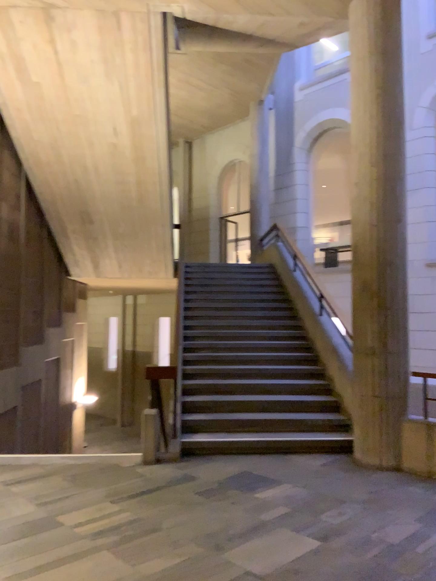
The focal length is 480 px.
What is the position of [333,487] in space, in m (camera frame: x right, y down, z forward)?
(0.98, 1.71, 4.07)

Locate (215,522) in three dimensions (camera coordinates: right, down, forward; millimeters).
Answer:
(-10, 1679, 3422)

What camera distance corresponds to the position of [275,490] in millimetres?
4027

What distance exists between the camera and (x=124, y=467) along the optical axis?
4.64m

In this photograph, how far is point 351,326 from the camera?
484 cm

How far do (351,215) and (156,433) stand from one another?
2943 mm

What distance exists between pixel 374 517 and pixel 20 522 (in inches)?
99.3

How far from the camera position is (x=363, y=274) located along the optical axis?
479 cm

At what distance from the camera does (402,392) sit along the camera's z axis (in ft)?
15.2

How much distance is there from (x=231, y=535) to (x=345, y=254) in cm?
290

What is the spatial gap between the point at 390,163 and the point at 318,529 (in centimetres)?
344

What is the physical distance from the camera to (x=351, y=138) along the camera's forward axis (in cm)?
498

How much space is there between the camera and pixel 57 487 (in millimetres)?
4059

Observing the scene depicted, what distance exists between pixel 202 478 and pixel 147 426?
818 mm

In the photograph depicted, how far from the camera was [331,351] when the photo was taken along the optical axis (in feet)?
16.3

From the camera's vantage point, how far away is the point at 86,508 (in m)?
3.64

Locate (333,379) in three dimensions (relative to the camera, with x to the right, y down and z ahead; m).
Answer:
(1.19, 0.97, 4.94)
